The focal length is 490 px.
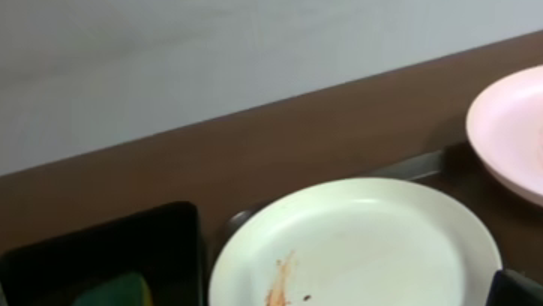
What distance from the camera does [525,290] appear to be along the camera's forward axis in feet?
0.283

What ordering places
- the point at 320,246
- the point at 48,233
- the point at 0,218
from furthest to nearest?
the point at 0,218, the point at 48,233, the point at 320,246

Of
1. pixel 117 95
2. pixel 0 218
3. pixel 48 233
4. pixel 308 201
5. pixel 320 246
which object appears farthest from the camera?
pixel 117 95

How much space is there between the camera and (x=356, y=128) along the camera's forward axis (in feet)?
1.709

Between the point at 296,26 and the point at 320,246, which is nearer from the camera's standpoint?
the point at 320,246

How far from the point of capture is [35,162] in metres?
0.668

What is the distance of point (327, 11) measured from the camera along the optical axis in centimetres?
58.9

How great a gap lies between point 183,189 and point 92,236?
118mm

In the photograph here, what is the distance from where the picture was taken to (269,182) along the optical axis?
47.4cm

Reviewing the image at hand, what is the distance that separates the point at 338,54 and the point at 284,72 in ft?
0.236

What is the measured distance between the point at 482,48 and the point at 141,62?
42.7 cm

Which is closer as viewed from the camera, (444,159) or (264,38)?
(444,159)

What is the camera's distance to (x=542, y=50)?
566 millimetres

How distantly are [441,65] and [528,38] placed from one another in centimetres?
11.2

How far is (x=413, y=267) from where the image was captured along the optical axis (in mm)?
334

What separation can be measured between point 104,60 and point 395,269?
442 millimetres

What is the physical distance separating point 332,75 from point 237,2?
153 mm

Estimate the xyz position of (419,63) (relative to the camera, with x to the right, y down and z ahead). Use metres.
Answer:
(0.187, -0.114, 0.621)

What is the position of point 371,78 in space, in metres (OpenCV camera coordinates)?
(0.125, -0.094, 0.618)

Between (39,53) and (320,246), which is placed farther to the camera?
(39,53)

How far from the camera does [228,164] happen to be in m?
0.524

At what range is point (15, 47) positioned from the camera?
0.587 m

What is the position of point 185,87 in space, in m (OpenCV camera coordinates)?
(-0.113, -0.085, 0.627)
